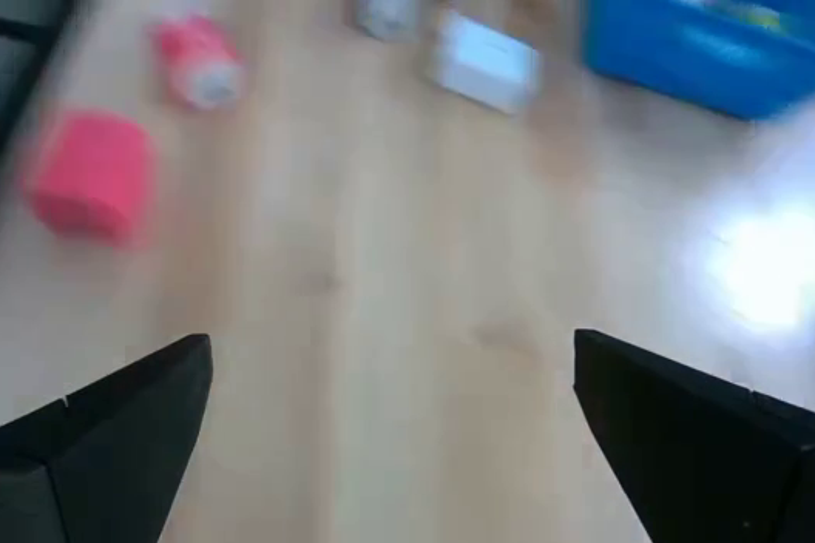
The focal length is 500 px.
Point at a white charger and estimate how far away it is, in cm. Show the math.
Pixel: (485, 62)
Opposite edges: (470, 97), (500, 33)
Apparent span = √((500 - 470)² + (97 - 33)²) = 71 px
Physical span ≈ 3.7 cm
Depth = focal length × physical span / apparent span = 500 × 3.7 / 71 = 26.1 cm
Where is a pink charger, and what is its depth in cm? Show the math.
Pixel: (90, 187)
Opposite edges: (72, 232), (119, 116)
Apparent span = √((119 - 72)² + (232 - 116)²) = 125 px
Physical span ≈ 4.8 cm
Depth = focal length × physical span / apparent span = 500 × 4.8 / 125 = 19.2 cm
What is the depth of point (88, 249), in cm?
19.9
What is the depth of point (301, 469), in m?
0.18
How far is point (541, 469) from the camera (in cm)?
19.3
